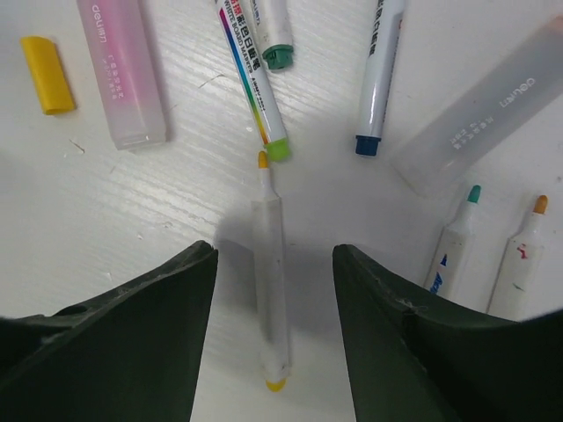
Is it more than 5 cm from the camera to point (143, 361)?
yes
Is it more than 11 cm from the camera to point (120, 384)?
no
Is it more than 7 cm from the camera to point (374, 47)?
yes
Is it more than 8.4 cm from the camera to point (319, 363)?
yes
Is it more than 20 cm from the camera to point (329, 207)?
no
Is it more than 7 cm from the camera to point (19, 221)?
yes
